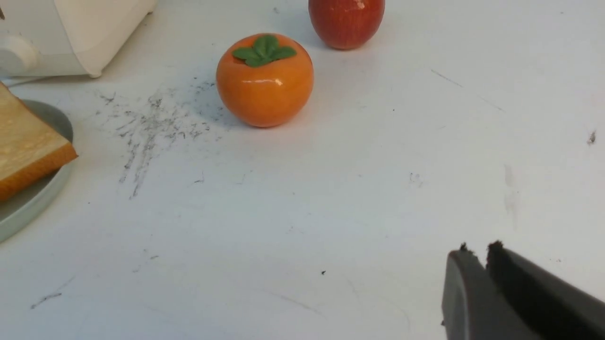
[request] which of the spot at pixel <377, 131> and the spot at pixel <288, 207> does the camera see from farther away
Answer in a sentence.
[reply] The farther one is the spot at pixel <377, 131>.
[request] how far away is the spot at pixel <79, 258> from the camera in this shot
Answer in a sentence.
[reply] That's 28.0cm.
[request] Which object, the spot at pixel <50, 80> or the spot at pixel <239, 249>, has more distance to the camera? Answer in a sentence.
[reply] It's the spot at pixel <50, 80>.
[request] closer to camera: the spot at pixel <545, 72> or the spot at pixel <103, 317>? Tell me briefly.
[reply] Should be the spot at pixel <103, 317>.
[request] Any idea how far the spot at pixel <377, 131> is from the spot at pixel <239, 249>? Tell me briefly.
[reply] Around 15.8cm, point to point.
